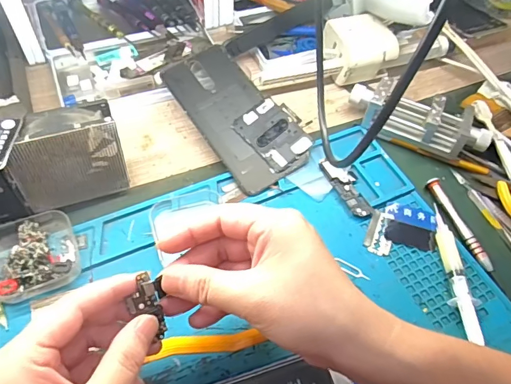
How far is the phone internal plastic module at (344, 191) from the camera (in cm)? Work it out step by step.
Opposite edges: (326, 159), (365, 217)
Physical size across the line of sight ≈ 6.4 cm
Apparent size = √((365 - 326)² + (217 - 159)²) = 70 px
Focal length ≈ 420 px
Distance = focal length × physical size / apparent size = 420 × 6.4 / 70 = 38.4 cm
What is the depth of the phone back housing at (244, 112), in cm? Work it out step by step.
Opposite edges: (197, 53), (286, 175)
Physical size across the line of sight ≈ 14.9 cm
Apparent size = √((286 - 197)² + (175 - 53)²) = 151 px
Distance = focal length × physical size / apparent size = 420 × 14.9 / 151 = 41.4 cm
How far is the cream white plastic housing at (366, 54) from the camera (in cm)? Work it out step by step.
Opposite edges: (323, 49), (399, 49)
Physical size across the line of sight ≈ 8.5 cm
Apparent size = 399 - 323 = 76 px
Distance = focal length × physical size / apparent size = 420 × 8.5 / 76 = 47.0 cm
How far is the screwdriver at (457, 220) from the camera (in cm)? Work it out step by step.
Opposite edges: (430, 179), (493, 270)
Physical size across the line of sight ≈ 9.9 cm
Apparent size = √((493 - 430)² + (270 - 179)²) = 111 px
Distance = focal length × physical size / apparent size = 420 × 9.9 / 111 = 37.5 cm
